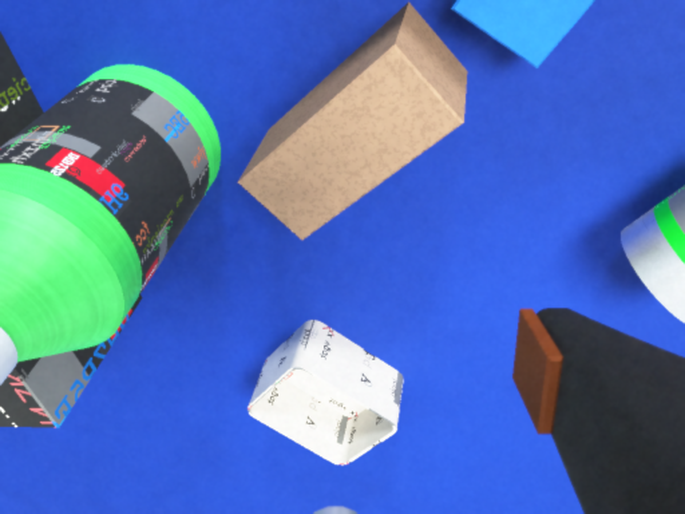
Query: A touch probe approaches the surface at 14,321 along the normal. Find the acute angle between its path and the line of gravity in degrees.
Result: 52
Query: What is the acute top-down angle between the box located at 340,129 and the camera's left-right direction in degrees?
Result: 45
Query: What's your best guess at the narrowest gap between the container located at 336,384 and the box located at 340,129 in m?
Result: 0.086
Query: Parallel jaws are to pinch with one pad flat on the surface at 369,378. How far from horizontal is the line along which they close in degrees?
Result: 0
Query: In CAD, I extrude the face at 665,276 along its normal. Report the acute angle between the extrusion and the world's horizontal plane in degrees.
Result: 53
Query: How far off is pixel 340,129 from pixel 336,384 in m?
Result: 0.146
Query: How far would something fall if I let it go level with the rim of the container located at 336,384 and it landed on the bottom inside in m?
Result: 0.032
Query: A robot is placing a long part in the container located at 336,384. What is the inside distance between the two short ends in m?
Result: 0.062
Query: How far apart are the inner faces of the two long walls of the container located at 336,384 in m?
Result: 0.051
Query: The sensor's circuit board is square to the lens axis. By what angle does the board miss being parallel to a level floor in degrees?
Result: 40
